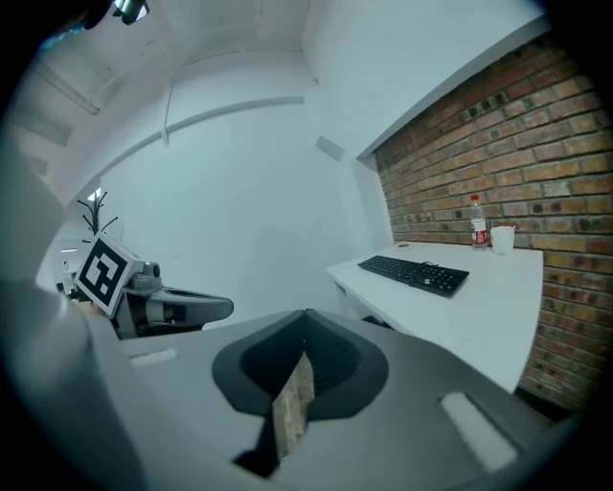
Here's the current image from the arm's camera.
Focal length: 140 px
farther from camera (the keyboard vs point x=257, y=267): Point x=257, y=267
